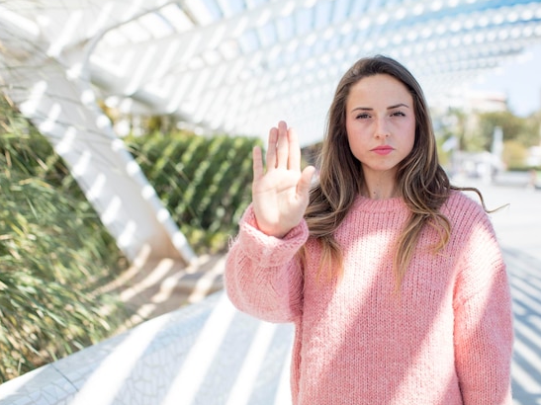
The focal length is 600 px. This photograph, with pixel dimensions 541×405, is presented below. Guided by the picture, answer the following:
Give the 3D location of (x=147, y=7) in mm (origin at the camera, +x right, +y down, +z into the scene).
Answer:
(-1132, -1804, 5585)

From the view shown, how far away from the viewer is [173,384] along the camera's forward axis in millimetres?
2195

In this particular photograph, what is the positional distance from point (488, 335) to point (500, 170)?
42572mm

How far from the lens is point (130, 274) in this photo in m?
6.52

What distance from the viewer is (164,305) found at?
16.7ft

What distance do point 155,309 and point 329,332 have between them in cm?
374

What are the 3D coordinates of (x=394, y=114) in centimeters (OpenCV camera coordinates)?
(28, -20, 138)

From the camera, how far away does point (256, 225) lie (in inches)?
46.6

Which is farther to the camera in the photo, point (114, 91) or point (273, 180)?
point (114, 91)

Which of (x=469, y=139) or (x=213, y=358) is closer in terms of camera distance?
(x=213, y=358)

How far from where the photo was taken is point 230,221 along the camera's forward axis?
330 inches

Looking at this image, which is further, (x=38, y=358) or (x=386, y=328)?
(x=38, y=358)

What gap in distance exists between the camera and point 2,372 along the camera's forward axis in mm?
2091

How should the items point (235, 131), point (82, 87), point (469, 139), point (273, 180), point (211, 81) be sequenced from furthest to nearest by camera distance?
point (469, 139), point (235, 131), point (211, 81), point (82, 87), point (273, 180)

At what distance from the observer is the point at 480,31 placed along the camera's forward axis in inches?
469

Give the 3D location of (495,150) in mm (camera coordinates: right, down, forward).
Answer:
(18026, -4151, 47767)

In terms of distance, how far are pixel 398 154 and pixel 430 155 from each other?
0.35 feet

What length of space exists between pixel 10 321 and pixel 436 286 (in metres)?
1.63

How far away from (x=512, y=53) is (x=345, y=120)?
1561 cm

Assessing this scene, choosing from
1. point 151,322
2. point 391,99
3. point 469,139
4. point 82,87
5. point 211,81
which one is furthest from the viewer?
point 469,139

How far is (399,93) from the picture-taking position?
1384 millimetres

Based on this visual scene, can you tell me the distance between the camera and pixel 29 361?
7.49 feet

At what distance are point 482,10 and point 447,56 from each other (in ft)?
16.8
